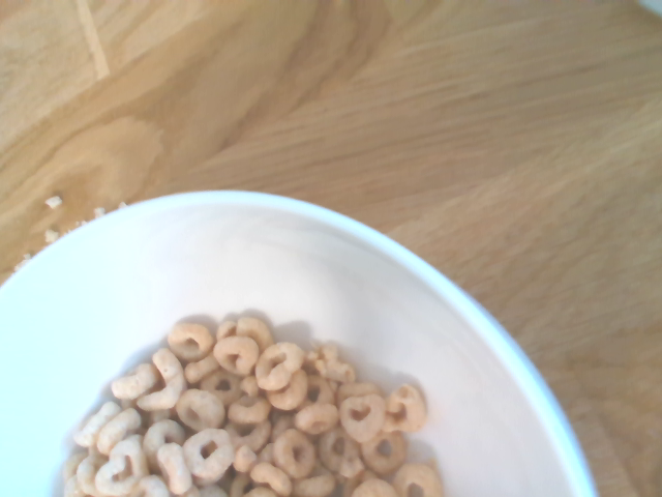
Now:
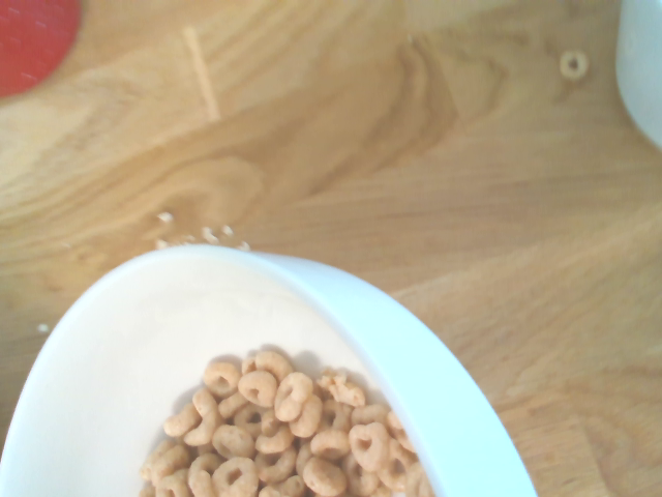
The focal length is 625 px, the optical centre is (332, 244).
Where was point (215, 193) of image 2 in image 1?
[109, 164]
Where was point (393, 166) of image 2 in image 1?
[317, 98]
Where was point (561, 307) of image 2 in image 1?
[549, 251]
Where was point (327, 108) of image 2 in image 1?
[232, 39]
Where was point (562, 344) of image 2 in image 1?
[555, 302]
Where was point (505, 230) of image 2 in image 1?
[465, 159]
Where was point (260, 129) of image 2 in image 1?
[155, 79]
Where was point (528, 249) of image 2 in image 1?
[497, 180]
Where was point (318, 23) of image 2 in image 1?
out of view
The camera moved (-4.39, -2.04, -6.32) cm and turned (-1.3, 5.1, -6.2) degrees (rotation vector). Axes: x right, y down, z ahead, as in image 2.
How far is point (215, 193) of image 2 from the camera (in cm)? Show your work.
Same point in image 1: (109, 164)
Lens distortion: small
With the camera's turn undone = (109, 164) rotated by (1.3, -5.1, 6.2) degrees = (55, 119)
Shift in x = 55 − 215 = -160 px
Pixels from centre = 55 − 332 = -277 px
Depth = (focal length × move right − pixels from centre × move ahead) / shift = (625 × (-4.39) − (-277) × (-6.32)) / (-160) = (-2743.75 − 1750.64) / (-160) = -4494.39 / (-160) = 28.1 cm
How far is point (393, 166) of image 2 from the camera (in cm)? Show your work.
Same point in image 1: (317, 98)
Lens distortion: small
With the camera's turn undone = (317, 98) rotated by (1.3, -5.1, 6.2) degrees = (278, 78)
Shift in x = 278 − 393 = -115 px
Pixels from centre = 278 − 332 = -54 px
Depth = (focal length × move right − pixels from centre × move ahead) / shift = (625 × (-4.39) − (-54) × (-6.32)) / (-115) = (-2743.75 − 341.28) / (-115) = -3085.03 / (-115) = 26.8 cm
